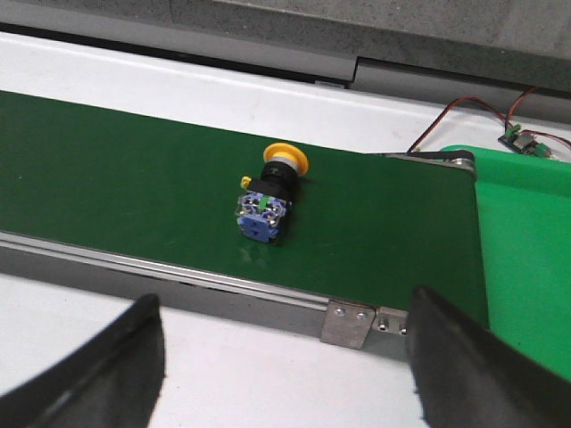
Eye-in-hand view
The forward offset of the green tray at (524, 191) from the gripper's fingertips along the gripper's pointing direction is 348 mm.
I need to move sideways to line up with the green tray at (524, 191), and the move is 250 mm right.
